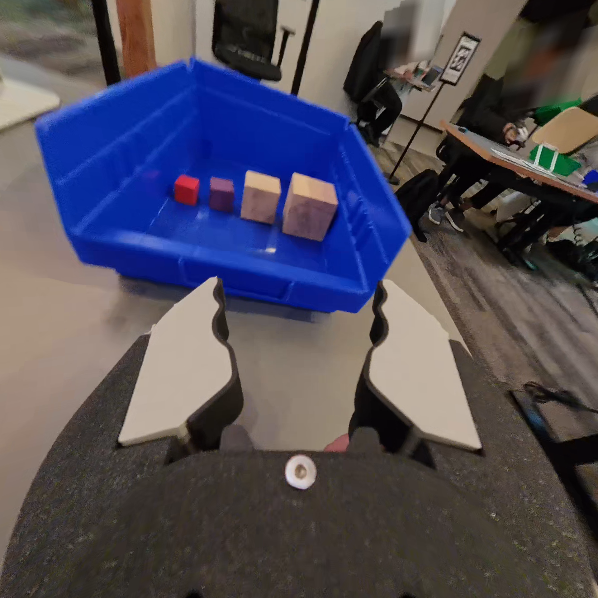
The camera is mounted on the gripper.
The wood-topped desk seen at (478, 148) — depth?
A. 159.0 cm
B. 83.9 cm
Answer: A.
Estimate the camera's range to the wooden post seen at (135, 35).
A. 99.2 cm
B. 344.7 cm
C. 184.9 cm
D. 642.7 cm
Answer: C.
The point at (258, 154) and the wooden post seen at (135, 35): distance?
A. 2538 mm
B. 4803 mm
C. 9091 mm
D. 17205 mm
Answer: A.
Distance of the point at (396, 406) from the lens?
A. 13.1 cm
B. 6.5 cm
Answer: B.
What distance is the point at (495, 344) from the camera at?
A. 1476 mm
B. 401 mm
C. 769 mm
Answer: A.
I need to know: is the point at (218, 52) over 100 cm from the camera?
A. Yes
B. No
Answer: A.
